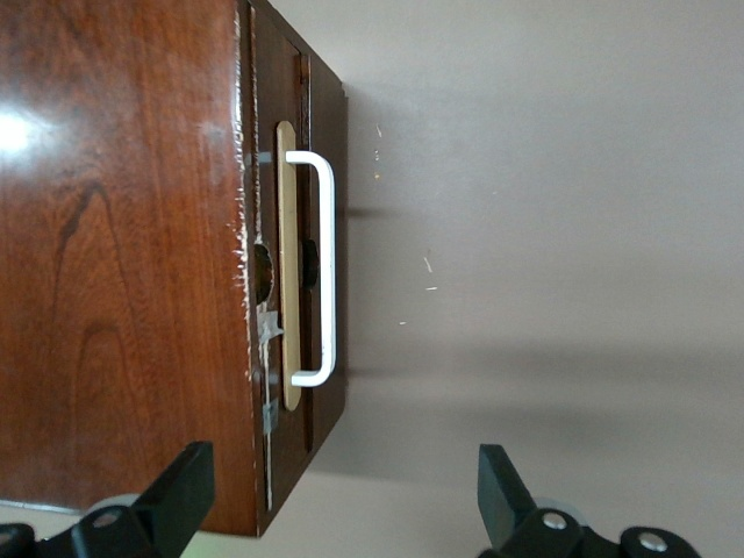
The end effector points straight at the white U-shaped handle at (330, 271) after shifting 2.1cm left and 5.8cm up.
